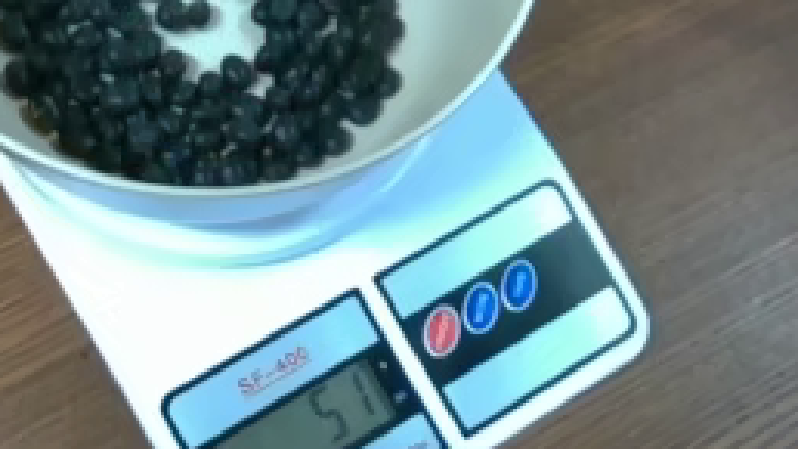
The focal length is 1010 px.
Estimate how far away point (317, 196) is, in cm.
23.5
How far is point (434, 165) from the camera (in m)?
0.308
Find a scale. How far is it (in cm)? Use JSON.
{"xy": [341, 342], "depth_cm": 29.5}
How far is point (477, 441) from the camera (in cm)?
30.0
